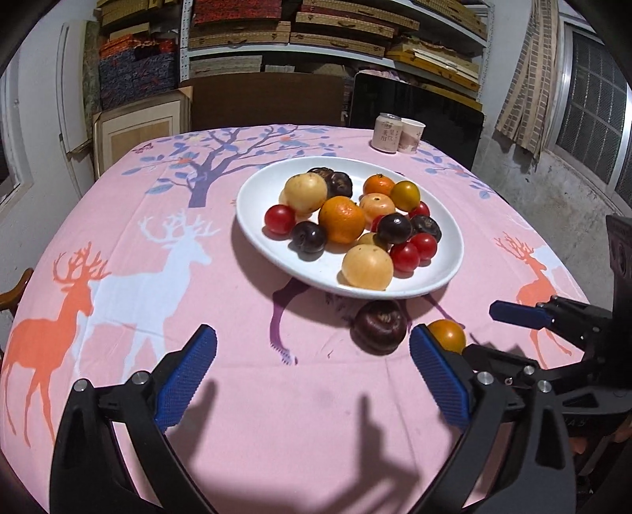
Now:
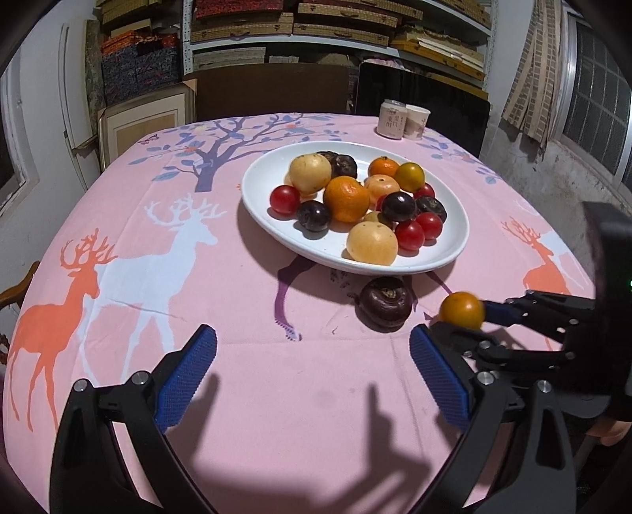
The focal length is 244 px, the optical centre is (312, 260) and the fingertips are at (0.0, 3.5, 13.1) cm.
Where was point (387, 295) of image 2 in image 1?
[382, 319]
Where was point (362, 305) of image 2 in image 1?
[357, 329]
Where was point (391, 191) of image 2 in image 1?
[387, 212]
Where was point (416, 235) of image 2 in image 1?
[411, 257]
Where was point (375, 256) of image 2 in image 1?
[370, 281]
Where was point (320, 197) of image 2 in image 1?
[315, 217]
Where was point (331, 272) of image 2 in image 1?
[326, 294]
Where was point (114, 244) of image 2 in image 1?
[107, 260]
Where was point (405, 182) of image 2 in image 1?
[401, 201]
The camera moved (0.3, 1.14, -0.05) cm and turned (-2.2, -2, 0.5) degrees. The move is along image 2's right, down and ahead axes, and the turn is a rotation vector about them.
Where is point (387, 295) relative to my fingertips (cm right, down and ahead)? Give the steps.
In image 1: (382, 319)
Lens distortion: too large to triangulate
Depth: about 17.6 cm
Right of the camera: about 5.7 cm
Down from the camera: about 2.6 cm
Offset = (right, down, depth) - fingertips = (5.7, 2.6, 17.6) - (0.0, 3.5, 13.1) = (5.7, -0.9, 4.5) cm
Between the fingers? no
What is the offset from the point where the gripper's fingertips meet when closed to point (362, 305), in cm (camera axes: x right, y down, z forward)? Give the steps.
In image 1: (357, 329)
Lens distortion: too large to triangulate
Depth: about 17.8 cm
Right of the camera: about 3.8 cm
Down from the camera: about 3.4 cm
Offset = (right, down, depth) - fingertips = (3.8, 3.4, 17.8) - (0.0, 3.5, 13.1) = (3.8, -0.1, 4.7) cm
Between the fingers? no
